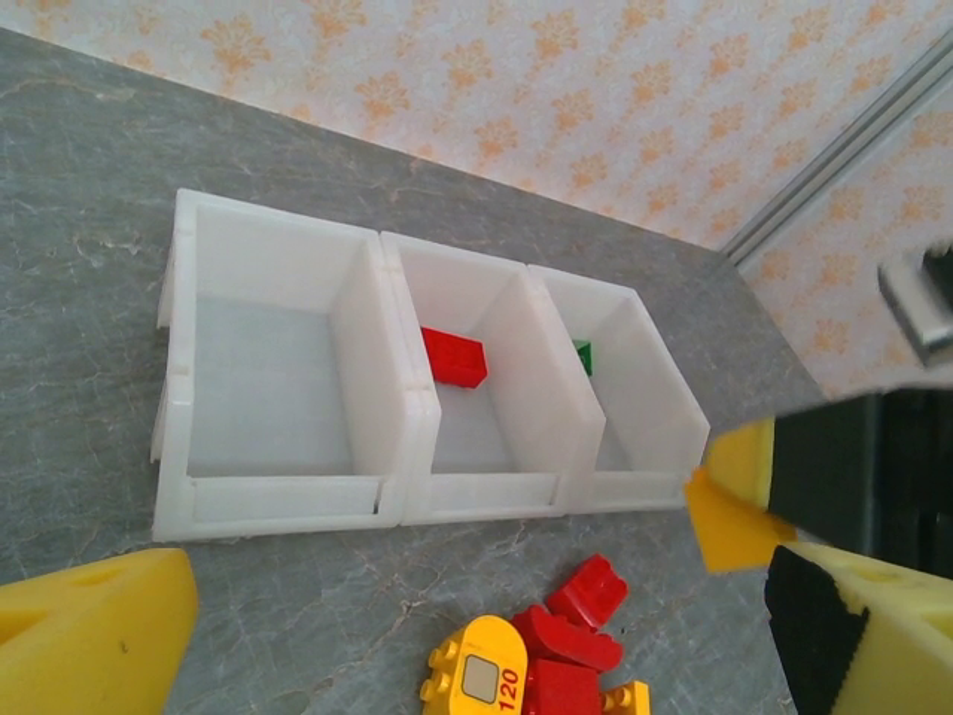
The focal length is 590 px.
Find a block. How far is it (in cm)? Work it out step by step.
Location: (551, 639)
Edge pixels: (511, 621), (616, 667)
Span in the image = sqrt((616 - 511)**2 + (667 - 621)**2) = 115 px
Actual span ~ 6.3 cm
Depth = focal length * actual span / span in the image = 590 * 6.3 / 115 = 32.3 cm
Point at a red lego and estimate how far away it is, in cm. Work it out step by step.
Location: (457, 364)
Edge pixels: (446, 382), (458, 335)
Span in the image = sqrt((458 - 446)**2 + (382 - 335)**2) = 49 px
Actual span ~ 3.6 cm
Depth = focal length * actual span / span in the image = 590 * 3.6 / 49 = 43.3 cm
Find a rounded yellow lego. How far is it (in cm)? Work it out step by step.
Location: (478, 678)
Edge pixels: (429, 665), (526, 665)
Span in the image = 526 - 429 = 97 px
Actual span ~ 5.0 cm
Depth = focal length * actual span / span in the image = 590 * 5.0 / 97 = 30.4 cm
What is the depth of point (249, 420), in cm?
34.1
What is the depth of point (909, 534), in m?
0.188
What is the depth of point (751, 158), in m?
0.812
